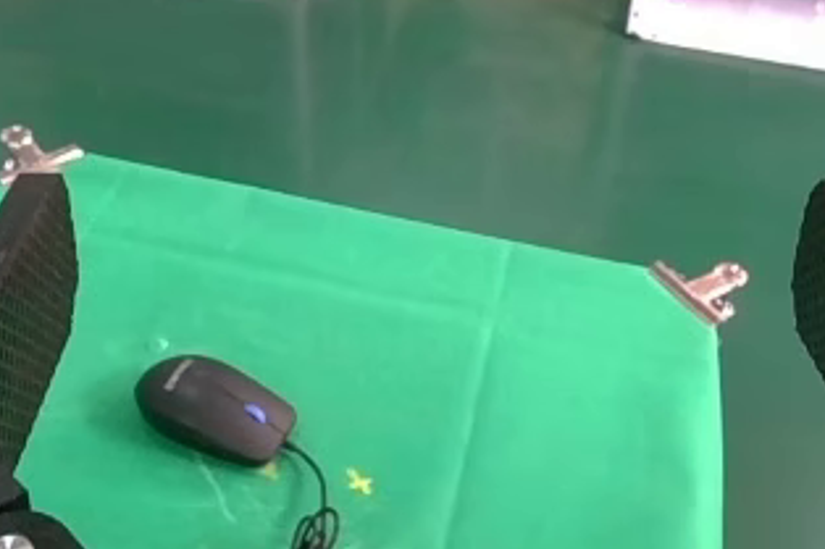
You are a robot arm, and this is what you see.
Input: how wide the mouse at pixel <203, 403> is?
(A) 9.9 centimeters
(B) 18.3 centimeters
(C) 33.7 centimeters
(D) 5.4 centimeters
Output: D
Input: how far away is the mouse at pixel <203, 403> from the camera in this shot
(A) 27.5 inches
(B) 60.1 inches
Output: A
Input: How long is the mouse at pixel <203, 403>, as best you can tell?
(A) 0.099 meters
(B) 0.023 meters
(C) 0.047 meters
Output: A
